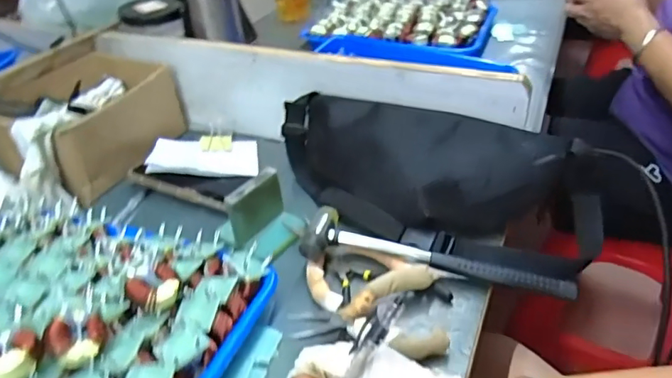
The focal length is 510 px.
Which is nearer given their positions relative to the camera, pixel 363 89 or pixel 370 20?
pixel 363 89

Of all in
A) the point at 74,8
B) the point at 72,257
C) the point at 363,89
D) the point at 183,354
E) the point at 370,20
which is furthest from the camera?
the point at 370,20

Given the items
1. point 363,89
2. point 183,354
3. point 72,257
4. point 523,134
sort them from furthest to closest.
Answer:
point 363,89 → point 523,134 → point 72,257 → point 183,354

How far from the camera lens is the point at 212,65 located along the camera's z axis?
26.17 inches

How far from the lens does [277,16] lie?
3.593 ft

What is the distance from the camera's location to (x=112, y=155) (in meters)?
0.614

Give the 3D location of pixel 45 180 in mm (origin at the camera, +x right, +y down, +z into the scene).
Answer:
(-322, -10, 561)

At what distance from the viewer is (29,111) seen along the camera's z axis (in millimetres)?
653

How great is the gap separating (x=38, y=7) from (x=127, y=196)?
40.9 cm

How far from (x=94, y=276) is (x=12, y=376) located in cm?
11.5

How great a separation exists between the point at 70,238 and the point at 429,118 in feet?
1.279

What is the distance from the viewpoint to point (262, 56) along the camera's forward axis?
0.621 metres

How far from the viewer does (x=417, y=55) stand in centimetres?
82.2

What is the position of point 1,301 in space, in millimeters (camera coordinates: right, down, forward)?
(-286, 96, 433)

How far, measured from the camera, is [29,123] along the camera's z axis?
0.554 m

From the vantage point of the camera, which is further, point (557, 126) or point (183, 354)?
point (557, 126)

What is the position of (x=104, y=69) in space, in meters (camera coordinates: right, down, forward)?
(-0.331, -0.170, 0.722)

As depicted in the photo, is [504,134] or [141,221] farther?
[141,221]

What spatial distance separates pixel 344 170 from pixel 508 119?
18.3 centimetres

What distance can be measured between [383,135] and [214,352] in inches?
10.96

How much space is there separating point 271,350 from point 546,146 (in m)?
0.331

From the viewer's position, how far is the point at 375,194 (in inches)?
20.88

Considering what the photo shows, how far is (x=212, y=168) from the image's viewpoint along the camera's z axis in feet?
2.171
